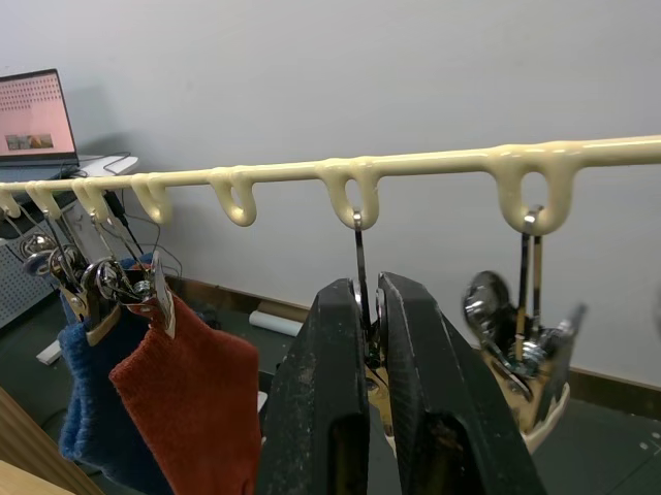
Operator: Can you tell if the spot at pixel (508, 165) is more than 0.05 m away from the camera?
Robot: Yes.
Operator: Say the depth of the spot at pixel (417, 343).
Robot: 0.071 m.
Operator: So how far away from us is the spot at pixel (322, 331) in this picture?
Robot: 0.074 m.
